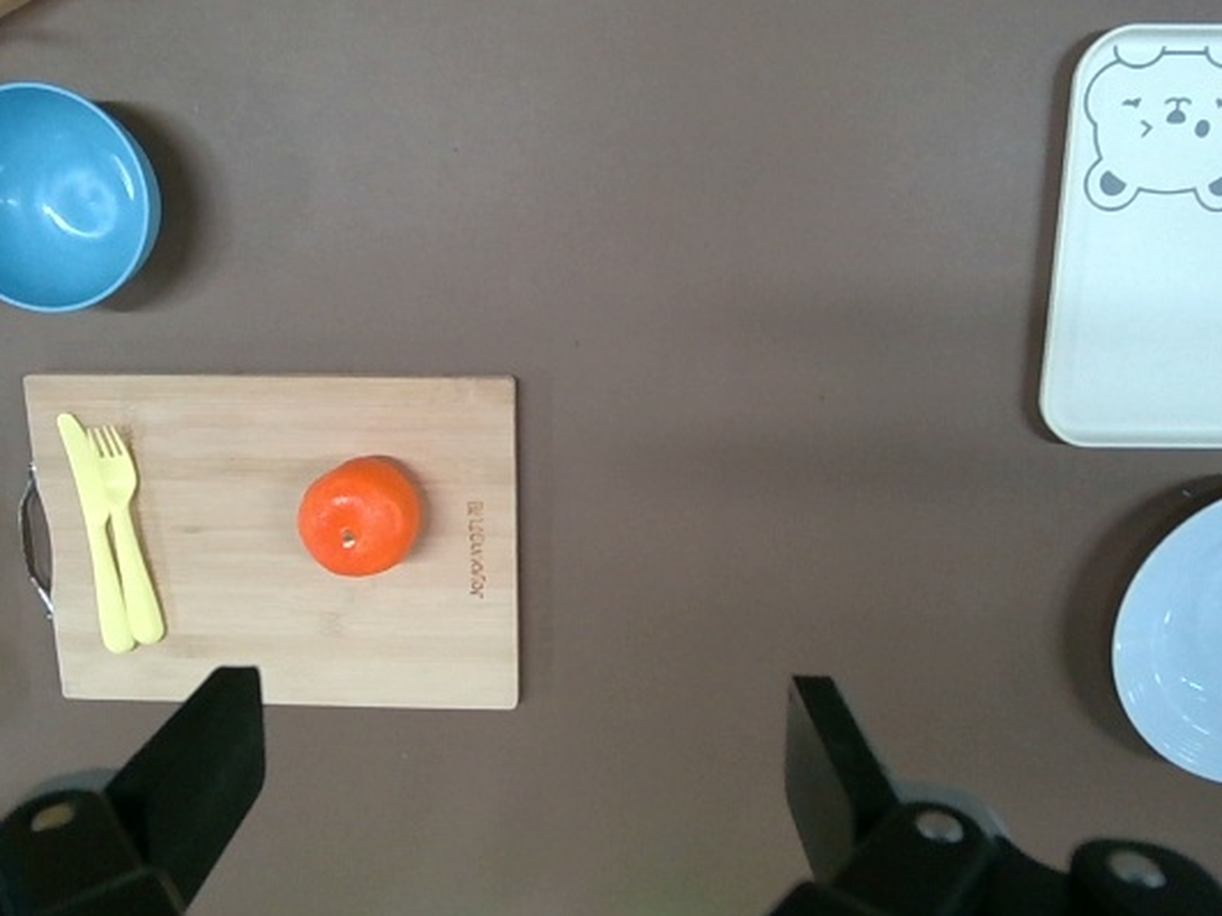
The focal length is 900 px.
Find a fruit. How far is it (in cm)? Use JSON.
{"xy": [362, 509], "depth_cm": 54.3}
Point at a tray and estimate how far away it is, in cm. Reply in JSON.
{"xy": [1181, 284], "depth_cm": 57.1}
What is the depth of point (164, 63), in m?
0.560
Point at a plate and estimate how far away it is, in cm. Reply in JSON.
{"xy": [1211, 640], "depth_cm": 60.8}
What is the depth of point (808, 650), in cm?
62.7
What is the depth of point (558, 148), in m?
0.566
